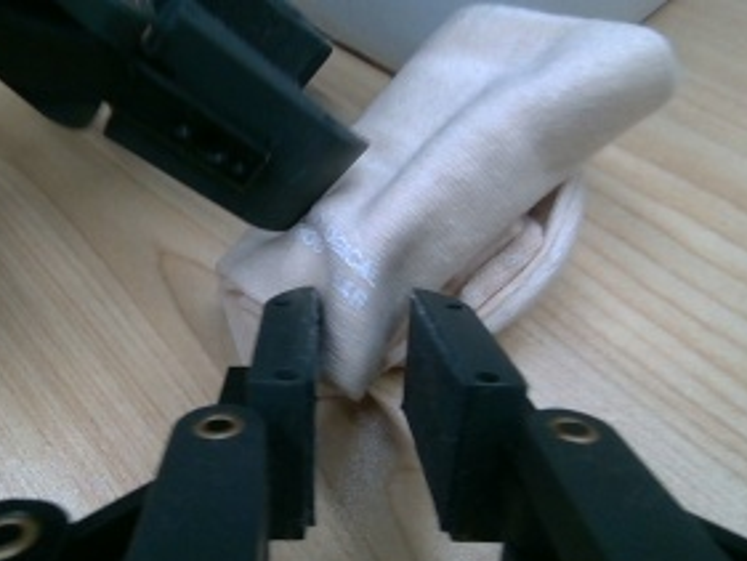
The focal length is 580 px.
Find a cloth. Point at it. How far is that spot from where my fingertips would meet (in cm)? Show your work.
Where the fingertips would meet: pixel (361, 352), depth ~ 11.2 cm
Cloth: pixel (450, 214), depth ~ 9.0 cm
Ahead = object depth - fingertip depth = 9.0 - 11.2 = -2.2 cm
Right of the fingertips ~ 1.2 cm
Down from the fingertips ~ -2.3 cm
Total distance = sqrt(ahead**2 + right**2 + down**2) = sqrt((-2.2)**2 + 1.2**2 + (-2.3)**2) = 3.4 cm
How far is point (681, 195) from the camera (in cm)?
14.5
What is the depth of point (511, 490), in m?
0.068
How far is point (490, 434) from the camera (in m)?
0.069
